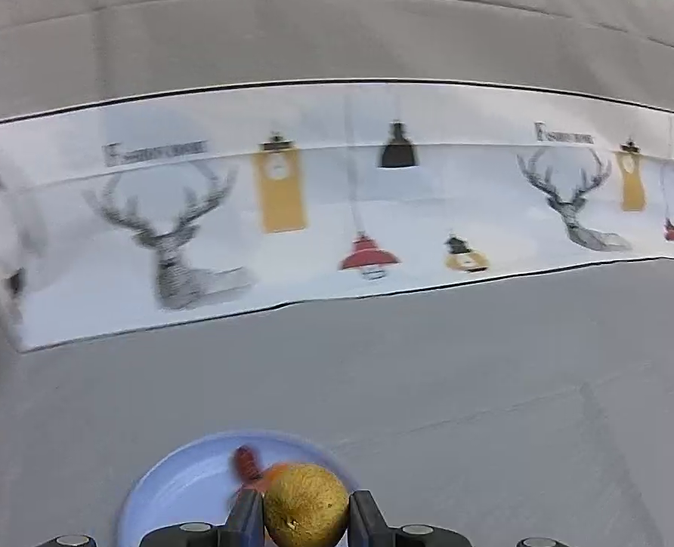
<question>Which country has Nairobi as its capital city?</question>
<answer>Nairobi is the capital city of Kenya.</answer>
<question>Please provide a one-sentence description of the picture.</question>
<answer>A gripper holds a round, yellowish fruit in front of a blue plate on a grey surface, with a white printed band showing deer and hanging lamps beyond it.</answer>
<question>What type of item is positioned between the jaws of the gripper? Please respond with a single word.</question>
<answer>Fruit</answer>
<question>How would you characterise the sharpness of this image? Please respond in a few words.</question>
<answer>Soft and somewhat blurred</answer>
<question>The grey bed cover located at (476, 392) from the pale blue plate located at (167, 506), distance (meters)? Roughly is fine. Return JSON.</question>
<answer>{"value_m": 0.32}</answer>
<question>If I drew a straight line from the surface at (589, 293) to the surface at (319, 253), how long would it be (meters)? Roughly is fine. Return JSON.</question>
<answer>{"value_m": 0.37}</answer>
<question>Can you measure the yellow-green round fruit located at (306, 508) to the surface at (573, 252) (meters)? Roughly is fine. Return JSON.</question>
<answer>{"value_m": 0.77}</answer>
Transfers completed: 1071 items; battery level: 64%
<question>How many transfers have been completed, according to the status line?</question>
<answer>A total of 1071 items have been transferred.</answer>
